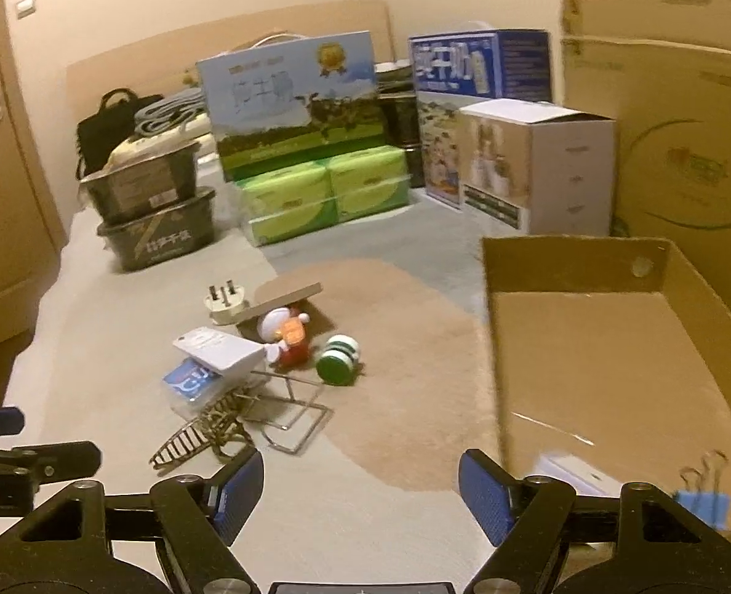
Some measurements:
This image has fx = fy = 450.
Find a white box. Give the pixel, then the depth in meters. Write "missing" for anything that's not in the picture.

(572,469), 0.221 metres

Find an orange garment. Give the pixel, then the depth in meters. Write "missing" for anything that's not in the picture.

missing

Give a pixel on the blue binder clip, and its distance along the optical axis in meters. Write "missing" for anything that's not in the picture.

(701,503), 0.205 metres

